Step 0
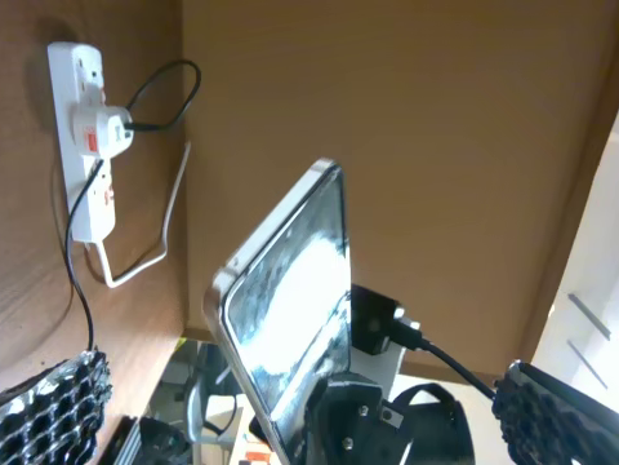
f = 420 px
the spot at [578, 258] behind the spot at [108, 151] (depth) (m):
2.221
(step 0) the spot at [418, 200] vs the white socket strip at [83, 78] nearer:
white socket strip at [83, 78]
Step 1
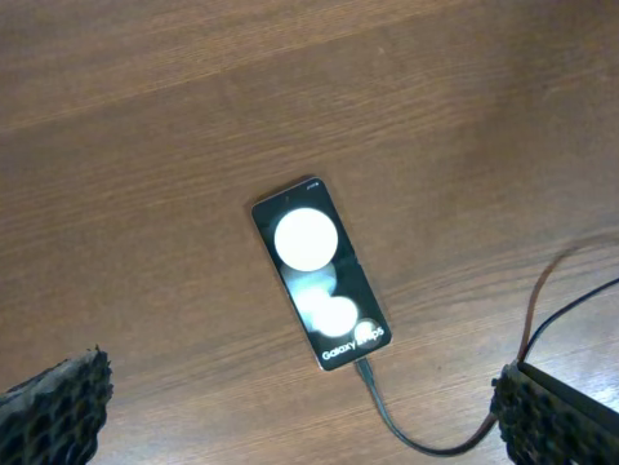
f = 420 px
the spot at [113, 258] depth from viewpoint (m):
0.385
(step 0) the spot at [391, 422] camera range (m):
0.262
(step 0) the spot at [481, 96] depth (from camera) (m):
0.755
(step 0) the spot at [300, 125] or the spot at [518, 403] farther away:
spot at [300, 125]
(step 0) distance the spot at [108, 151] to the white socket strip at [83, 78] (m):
0.075
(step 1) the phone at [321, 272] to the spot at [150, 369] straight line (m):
0.182
